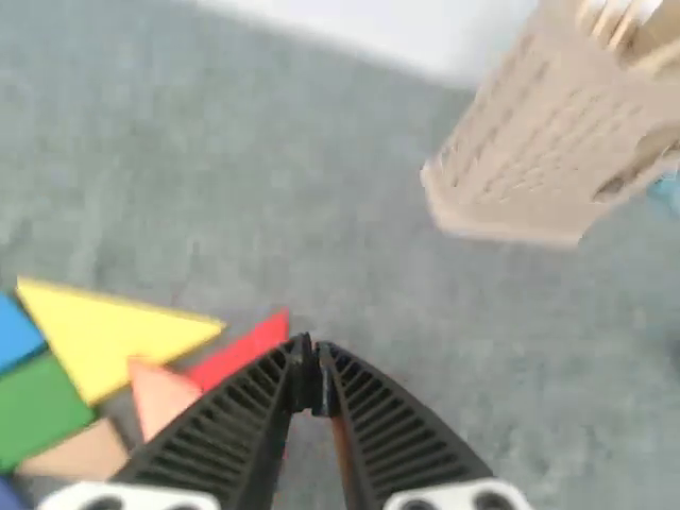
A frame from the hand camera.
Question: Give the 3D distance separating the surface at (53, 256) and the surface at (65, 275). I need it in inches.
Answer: 0.5 inches.

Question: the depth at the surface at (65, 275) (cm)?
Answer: 23.1 centimetres.

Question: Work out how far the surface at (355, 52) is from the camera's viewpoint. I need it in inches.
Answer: 17.7 inches.

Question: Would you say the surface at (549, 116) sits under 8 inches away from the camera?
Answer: No.

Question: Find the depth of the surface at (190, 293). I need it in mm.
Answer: 248 millimetres.

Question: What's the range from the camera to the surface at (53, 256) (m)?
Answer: 0.233 metres.

